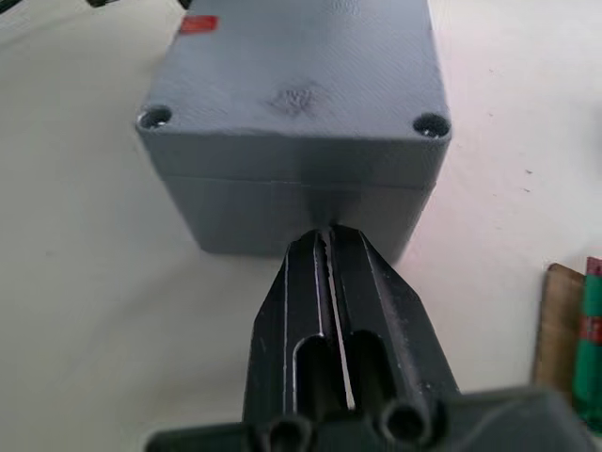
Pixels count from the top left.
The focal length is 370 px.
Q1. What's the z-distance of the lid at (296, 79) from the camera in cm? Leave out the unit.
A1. 8.3

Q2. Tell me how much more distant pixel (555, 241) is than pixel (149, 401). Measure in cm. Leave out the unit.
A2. 3.6

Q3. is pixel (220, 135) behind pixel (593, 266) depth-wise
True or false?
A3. false

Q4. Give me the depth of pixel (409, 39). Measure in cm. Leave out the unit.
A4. 9.2

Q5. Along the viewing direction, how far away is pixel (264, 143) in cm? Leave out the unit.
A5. 7.5

